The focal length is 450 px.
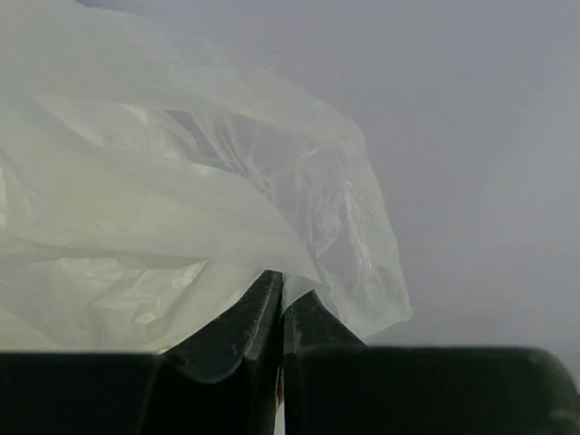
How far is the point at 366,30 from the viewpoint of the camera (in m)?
0.447

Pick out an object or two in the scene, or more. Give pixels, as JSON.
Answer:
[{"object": "plastic bag", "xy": [135, 230]}]

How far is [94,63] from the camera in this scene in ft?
1.414

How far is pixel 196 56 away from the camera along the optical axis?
0.492m

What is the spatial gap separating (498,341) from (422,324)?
0.392ft

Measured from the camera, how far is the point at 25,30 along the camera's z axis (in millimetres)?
411

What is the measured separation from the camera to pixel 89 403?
0.102ft

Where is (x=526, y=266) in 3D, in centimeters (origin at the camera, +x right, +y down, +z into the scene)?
(31.3, 6.4, 58.0)

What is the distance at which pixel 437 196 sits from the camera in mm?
543

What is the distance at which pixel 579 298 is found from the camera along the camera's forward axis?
59.3 centimetres

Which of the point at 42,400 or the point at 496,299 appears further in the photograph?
the point at 496,299

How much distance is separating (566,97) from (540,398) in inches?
20.42

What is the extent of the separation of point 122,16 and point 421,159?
1.165ft

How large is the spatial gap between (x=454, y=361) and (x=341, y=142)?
0.502 m

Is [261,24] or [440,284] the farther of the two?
[440,284]

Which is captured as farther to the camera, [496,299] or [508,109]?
[496,299]

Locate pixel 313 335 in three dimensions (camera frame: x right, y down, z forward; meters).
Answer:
(0.005, 0.023, 0.088)

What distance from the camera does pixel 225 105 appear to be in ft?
1.632
